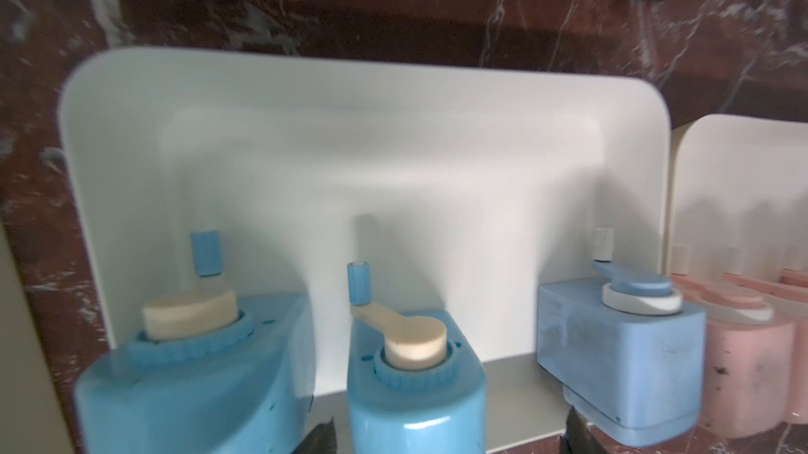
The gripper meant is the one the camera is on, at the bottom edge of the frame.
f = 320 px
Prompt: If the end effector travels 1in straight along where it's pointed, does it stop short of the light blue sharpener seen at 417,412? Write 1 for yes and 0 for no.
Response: 0

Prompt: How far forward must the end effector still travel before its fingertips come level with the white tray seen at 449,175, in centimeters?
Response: around 12.6cm

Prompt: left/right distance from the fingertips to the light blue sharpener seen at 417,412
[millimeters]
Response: left: 10mm

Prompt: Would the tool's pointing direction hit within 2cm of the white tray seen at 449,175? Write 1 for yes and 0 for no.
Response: 0

